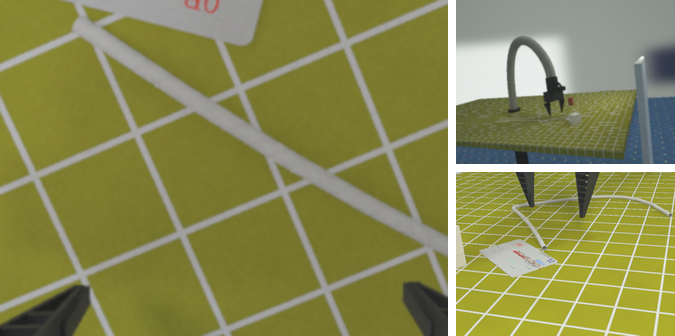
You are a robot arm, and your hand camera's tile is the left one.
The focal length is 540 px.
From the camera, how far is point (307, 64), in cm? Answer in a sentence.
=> The z-distance from the camera to point (307, 64) is 15.4 cm.
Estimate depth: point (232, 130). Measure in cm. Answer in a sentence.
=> Point (232, 130) has a depth from the camera of 15.4 cm.
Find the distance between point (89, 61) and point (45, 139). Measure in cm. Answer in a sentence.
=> The actual distance between point (89, 61) and point (45, 139) is close to 2.7 cm.
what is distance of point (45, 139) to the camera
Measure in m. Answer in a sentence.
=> Looking through the camera, point (45, 139) is about 0.161 m away.
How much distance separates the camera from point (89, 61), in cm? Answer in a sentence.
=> Point (89, 61) appears at a camera distance of 15.5 cm.
